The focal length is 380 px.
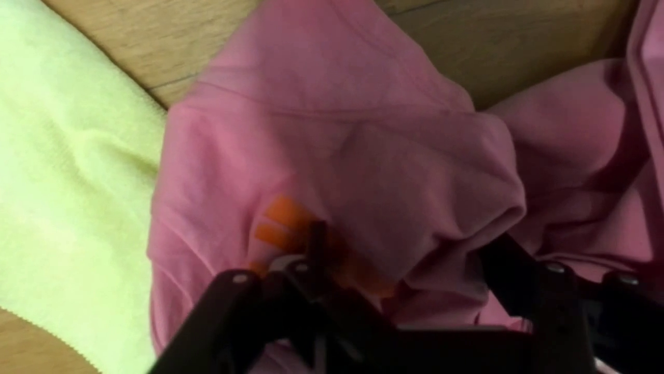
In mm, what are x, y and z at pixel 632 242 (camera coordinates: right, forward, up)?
(131, 167, -23)

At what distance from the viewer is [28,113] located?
175 millimetres

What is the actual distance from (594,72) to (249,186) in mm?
160

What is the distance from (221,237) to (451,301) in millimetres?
95

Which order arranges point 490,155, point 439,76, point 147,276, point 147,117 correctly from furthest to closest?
point 147,276 > point 147,117 > point 439,76 > point 490,155

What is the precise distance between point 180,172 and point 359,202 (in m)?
0.071

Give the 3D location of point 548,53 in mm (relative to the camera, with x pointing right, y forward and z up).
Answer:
(99, 175, 62)

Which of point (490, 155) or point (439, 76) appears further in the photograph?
point (439, 76)

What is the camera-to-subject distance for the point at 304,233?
0.149 m

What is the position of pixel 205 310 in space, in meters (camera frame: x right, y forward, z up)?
(-0.034, 0.099, -0.032)

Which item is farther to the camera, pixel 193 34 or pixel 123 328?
pixel 123 328

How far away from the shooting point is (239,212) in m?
0.154

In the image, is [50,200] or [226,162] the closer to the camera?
[226,162]

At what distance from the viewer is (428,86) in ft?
0.518

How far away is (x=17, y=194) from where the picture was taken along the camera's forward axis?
0.188 m

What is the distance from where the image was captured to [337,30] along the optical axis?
15.7 cm

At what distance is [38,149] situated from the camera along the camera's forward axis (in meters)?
0.181

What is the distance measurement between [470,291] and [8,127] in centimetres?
21.7

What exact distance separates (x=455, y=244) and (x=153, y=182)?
14.6cm

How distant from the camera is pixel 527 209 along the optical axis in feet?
0.591

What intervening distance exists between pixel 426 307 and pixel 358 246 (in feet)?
0.123

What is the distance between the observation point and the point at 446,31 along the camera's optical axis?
17.4cm

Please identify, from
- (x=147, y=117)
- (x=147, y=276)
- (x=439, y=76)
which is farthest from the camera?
(x=147, y=276)
